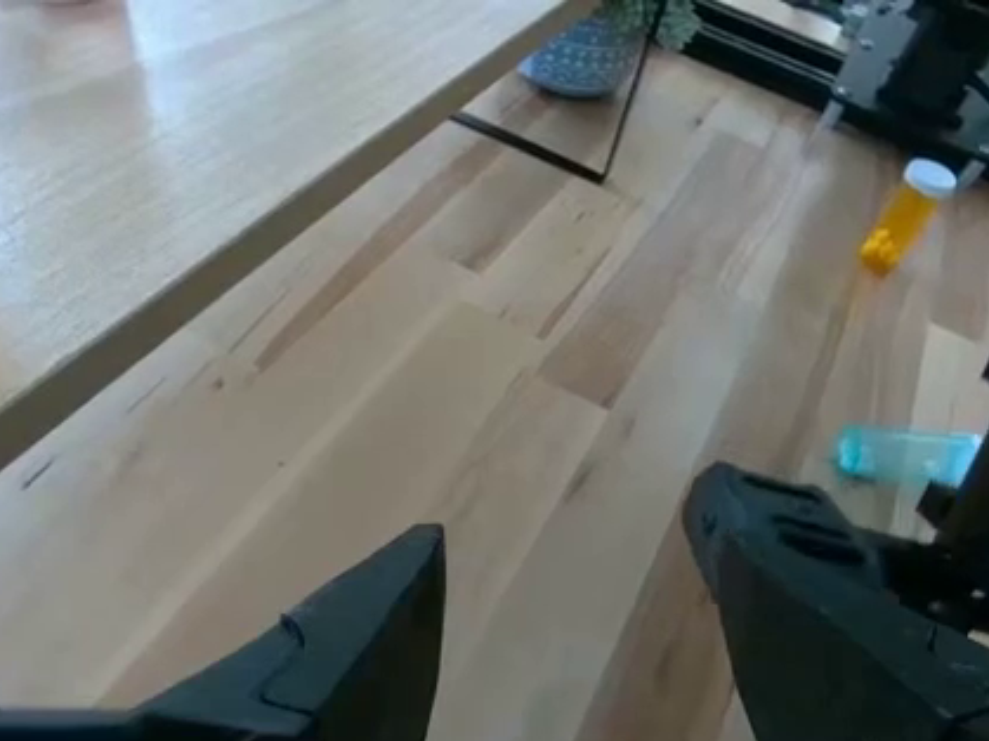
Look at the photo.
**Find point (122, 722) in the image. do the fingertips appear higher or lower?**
higher

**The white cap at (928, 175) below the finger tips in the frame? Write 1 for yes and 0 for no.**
0

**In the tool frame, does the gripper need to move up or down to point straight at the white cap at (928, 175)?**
up

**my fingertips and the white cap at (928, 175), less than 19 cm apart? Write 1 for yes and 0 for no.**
0

